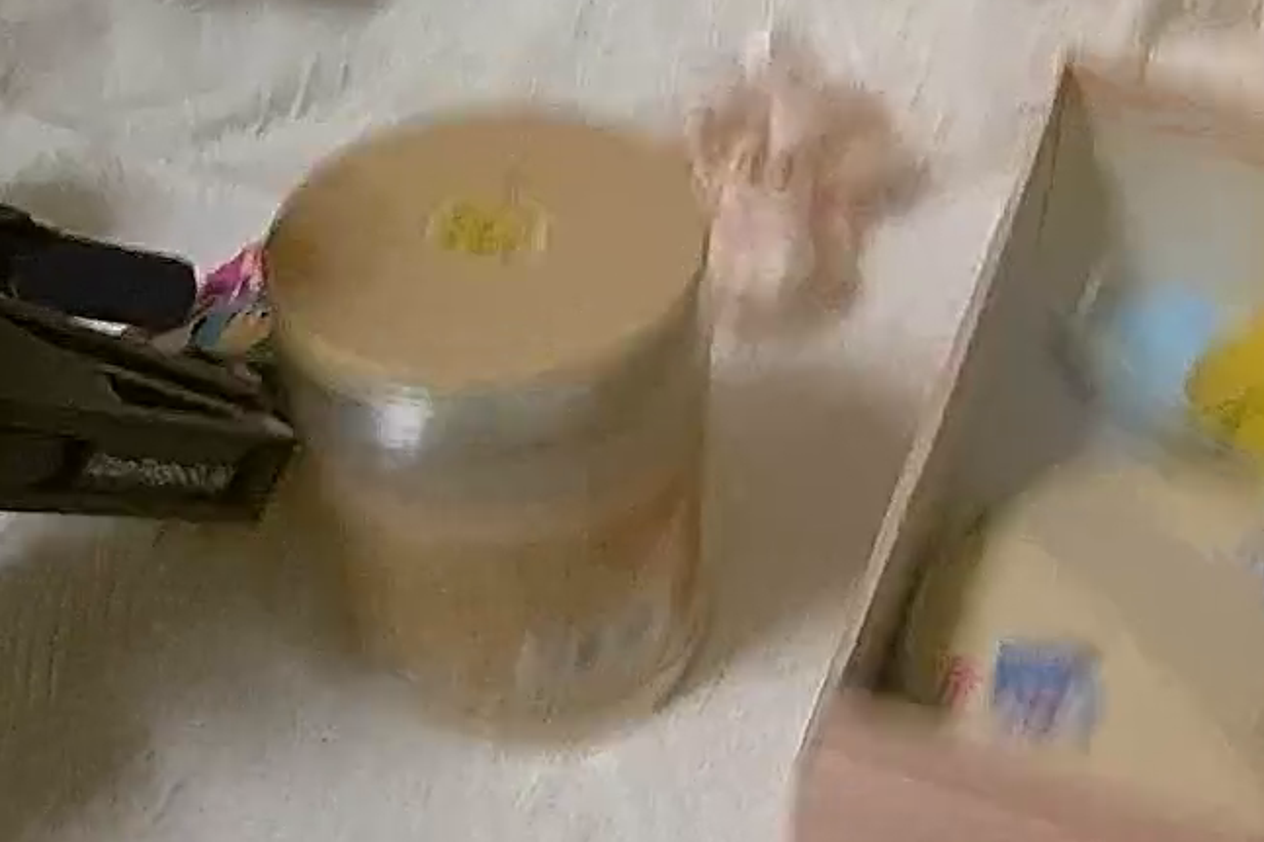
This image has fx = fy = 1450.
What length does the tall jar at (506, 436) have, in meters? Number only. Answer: 0.119
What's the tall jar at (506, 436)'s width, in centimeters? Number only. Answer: 7.0
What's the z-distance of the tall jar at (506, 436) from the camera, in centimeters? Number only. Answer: 22.5
